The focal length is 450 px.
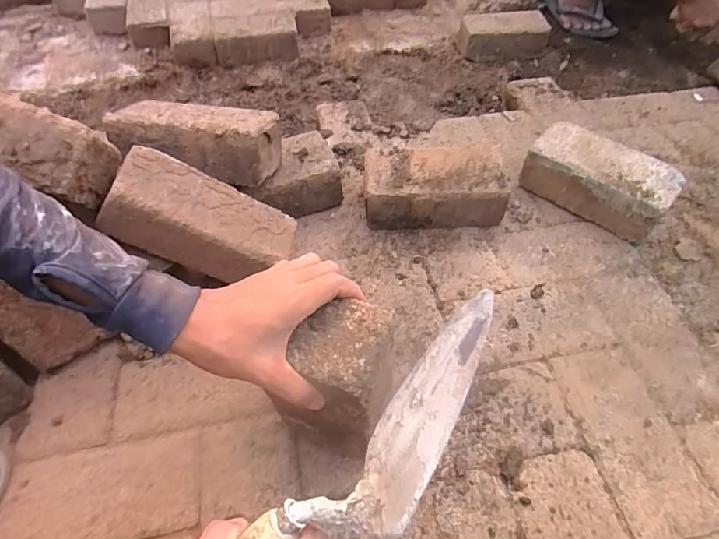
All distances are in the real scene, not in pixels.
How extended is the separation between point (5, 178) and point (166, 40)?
115.0 centimetres

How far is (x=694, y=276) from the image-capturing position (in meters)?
0.639

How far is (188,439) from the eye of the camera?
51.3cm

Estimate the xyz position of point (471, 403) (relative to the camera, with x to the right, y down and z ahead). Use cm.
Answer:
(13.3, 16.0, 53.1)

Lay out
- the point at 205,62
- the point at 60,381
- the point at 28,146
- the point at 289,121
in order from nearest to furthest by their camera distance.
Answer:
the point at 28,146 < the point at 60,381 < the point at 289,121 < the point at 205,62

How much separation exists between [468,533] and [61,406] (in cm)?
49.1

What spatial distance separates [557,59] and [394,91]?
495 millimetres

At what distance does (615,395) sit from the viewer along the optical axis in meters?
0.532

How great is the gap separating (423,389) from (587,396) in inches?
13.95

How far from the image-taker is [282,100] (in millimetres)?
1093

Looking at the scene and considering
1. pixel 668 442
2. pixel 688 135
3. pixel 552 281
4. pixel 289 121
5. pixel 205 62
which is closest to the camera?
pixel 668 442

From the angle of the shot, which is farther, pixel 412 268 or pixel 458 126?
pixel 458 126

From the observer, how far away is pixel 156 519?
1.500 ft

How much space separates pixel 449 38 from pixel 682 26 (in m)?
0.555

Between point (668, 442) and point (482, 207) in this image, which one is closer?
point (668, 442)

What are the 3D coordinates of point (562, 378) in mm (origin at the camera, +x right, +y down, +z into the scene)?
(250, 134, 548)

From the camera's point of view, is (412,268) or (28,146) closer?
(28,146)

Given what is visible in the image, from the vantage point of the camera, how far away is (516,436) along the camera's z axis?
1.668ft

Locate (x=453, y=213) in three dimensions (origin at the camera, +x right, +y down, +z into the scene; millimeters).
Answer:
(142, -84, 674)

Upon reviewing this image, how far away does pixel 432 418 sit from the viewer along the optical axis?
0.248m

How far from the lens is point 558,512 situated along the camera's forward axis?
460 millimetres

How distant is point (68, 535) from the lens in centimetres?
45.3

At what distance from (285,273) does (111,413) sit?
34.5cm
